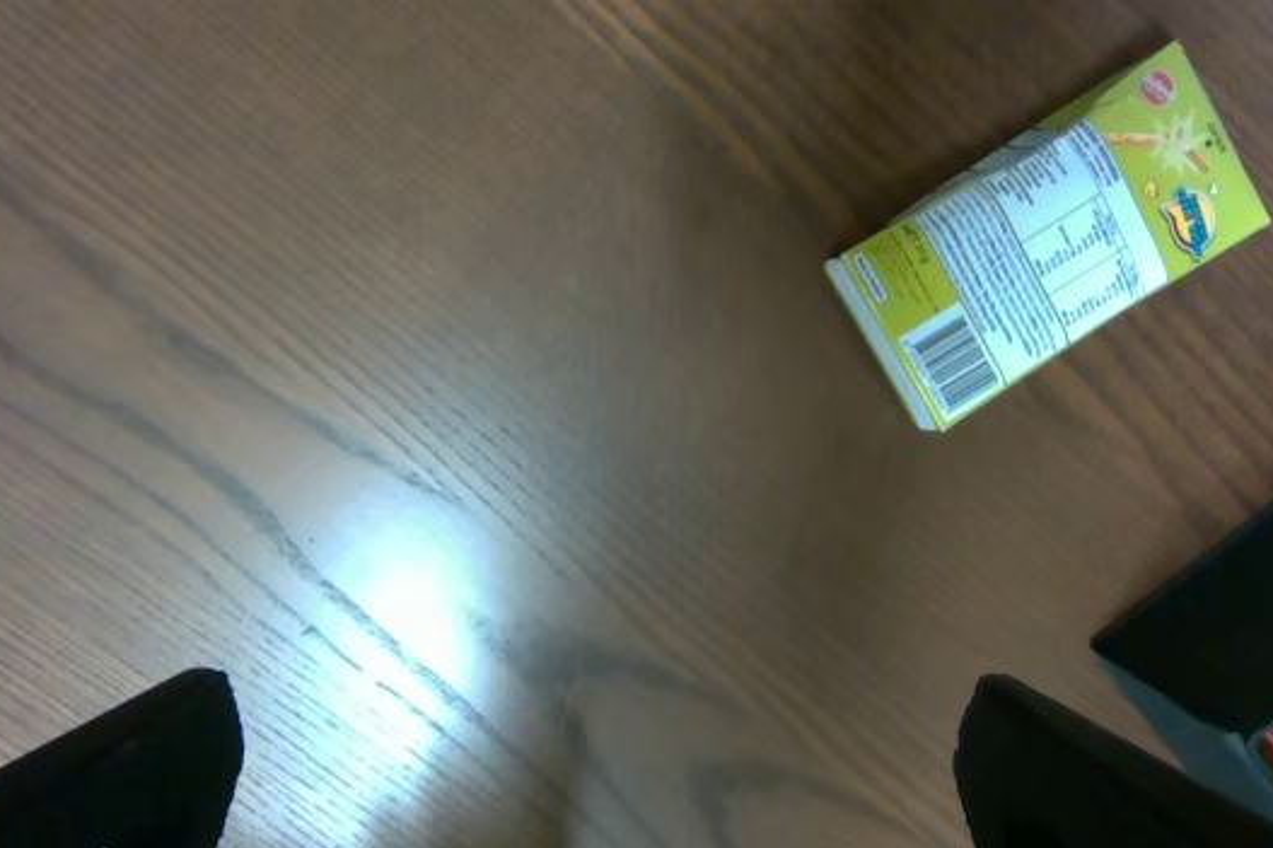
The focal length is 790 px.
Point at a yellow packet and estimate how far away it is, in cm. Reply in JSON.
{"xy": [1109, 201], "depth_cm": 28.7}
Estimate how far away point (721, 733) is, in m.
0.35
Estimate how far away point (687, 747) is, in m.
0.35
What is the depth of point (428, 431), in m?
0.33
